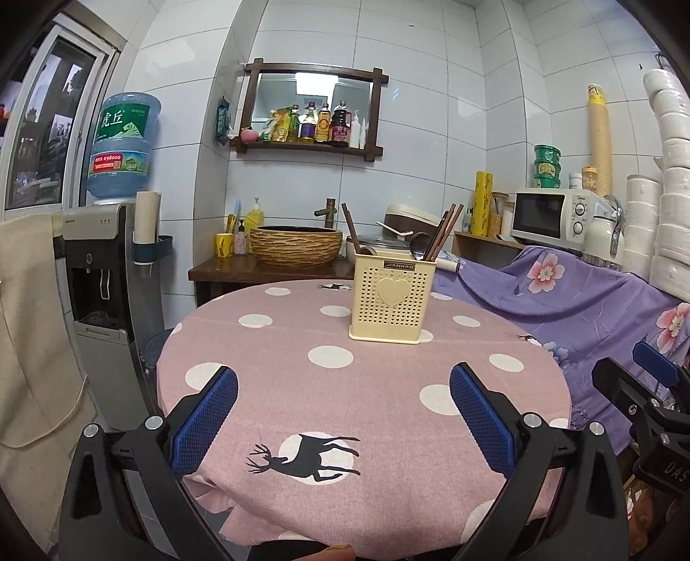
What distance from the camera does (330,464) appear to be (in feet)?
0.690

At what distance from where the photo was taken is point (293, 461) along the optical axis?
20.8 cm

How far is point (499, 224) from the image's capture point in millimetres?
1192

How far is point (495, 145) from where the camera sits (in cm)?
123.5

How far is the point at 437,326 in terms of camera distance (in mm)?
560

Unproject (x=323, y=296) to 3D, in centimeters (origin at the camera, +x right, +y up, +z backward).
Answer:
(-5.7, -1.5, -69.9)

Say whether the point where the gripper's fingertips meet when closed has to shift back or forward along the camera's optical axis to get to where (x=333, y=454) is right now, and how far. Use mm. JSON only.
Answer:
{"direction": "forward", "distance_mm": 92}

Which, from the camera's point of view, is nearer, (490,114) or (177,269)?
(177,269)

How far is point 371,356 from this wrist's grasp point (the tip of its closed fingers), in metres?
0.300

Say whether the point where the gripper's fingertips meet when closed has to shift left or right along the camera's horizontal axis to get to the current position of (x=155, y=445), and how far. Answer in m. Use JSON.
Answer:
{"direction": "left", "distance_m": 0.055}

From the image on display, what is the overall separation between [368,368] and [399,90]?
149.7 centimetres

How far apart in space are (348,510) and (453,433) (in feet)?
0.496

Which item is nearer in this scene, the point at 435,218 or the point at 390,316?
the point at 390,316

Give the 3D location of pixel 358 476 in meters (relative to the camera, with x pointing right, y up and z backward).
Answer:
(0.012, -0.169, -0.198)

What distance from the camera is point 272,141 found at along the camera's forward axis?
42.80 inches

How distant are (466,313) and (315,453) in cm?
56.5

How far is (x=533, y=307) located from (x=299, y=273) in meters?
0.827

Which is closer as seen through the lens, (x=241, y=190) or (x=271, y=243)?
(x=271, y=243)

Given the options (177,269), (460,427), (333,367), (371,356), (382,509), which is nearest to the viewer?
(382,509)

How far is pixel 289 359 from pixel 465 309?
518mm

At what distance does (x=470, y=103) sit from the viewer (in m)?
1.224

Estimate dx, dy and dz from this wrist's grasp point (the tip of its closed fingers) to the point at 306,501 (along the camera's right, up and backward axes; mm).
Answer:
(-31, -139, -35)

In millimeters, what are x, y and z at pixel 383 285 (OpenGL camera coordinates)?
(65, 9, -442)

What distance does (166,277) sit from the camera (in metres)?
0.895

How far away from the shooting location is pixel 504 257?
1.215 meters

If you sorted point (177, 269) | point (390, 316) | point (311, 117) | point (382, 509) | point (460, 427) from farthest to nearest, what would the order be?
point (311, 117)
point (177, 269)
point (390, 316)
point (460, 427)
point (382, 509)

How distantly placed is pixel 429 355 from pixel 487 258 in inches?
47.56
